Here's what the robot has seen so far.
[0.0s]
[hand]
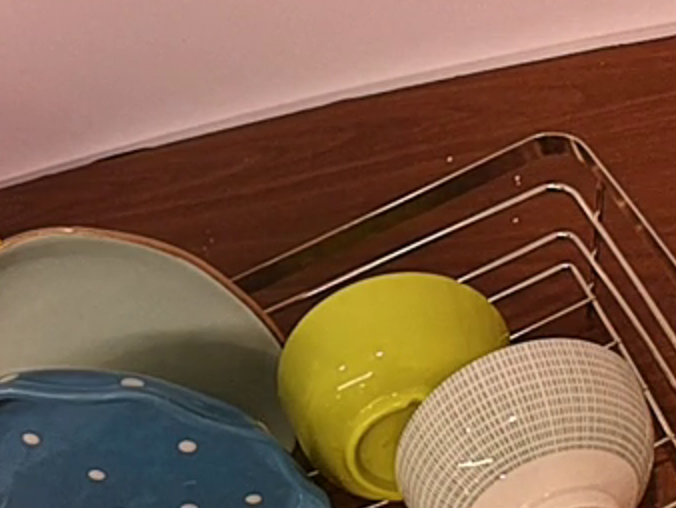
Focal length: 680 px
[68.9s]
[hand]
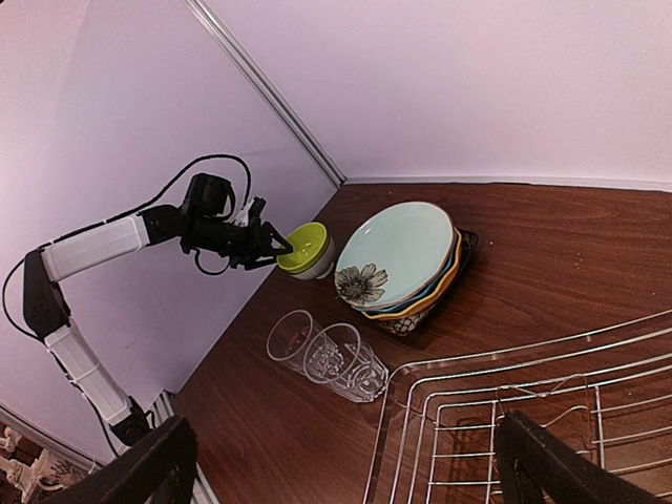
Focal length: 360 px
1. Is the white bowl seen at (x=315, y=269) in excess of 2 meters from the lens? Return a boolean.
False
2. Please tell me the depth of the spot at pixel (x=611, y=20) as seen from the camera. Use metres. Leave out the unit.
0.273
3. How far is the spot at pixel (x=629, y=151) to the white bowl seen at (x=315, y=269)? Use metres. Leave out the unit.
0.561
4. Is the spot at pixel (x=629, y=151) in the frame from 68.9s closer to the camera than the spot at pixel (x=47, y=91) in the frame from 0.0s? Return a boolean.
True
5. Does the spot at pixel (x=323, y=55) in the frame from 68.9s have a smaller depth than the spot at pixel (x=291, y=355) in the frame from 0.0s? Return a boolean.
False
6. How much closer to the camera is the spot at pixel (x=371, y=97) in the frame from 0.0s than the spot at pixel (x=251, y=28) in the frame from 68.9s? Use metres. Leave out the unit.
0.100
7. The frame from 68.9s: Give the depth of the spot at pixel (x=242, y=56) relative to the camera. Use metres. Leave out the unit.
0.758
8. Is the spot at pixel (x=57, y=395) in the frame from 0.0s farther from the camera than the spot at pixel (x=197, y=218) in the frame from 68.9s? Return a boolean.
False
